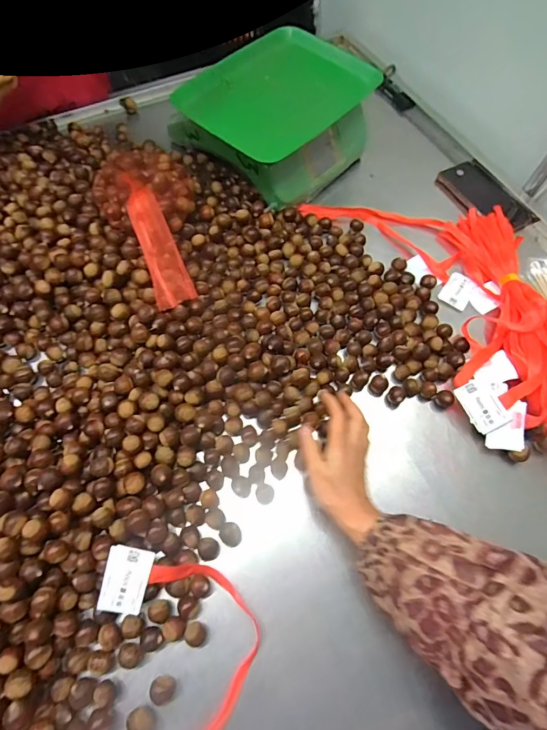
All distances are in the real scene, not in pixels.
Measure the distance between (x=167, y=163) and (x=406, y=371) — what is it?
45.9cm

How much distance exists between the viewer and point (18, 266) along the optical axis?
0.544 meters

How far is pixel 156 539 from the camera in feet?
1.404

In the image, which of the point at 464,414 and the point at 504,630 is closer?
the point at 504,630

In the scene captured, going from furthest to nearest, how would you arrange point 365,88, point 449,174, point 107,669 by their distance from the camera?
point 449,174 > point 365,88 > point 107,669

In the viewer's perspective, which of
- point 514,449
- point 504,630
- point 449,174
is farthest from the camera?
point 449,174

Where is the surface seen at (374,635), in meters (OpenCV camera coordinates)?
(0.107, 0.285, 0.424)

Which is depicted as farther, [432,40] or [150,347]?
[432,40]

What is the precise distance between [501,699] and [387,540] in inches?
5.17

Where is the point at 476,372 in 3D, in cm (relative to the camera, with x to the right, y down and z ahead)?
(26.8, 1.0, 53.2)

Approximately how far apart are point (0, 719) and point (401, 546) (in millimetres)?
385

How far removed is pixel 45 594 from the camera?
0.382 meters

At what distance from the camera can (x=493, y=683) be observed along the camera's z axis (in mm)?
302

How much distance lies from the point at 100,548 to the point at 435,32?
3.090ft

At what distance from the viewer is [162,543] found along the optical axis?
432 mm

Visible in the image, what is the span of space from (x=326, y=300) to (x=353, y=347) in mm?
84

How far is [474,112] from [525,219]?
0.710 ft

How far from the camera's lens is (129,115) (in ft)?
2.464

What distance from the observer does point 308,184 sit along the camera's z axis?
64.5 centimetres

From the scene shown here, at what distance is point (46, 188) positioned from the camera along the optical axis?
59.1 centimetres

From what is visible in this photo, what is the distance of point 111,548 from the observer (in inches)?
15.94

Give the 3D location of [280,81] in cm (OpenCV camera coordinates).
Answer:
(1.1, -45.2, 64.2)

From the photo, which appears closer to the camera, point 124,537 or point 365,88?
point 124,537
